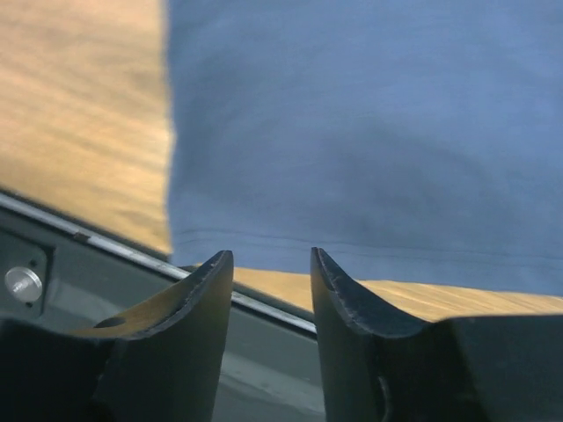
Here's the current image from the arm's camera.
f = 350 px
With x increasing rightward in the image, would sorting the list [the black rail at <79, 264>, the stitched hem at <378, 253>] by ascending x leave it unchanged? yes
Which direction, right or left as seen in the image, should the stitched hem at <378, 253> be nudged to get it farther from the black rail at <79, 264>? right
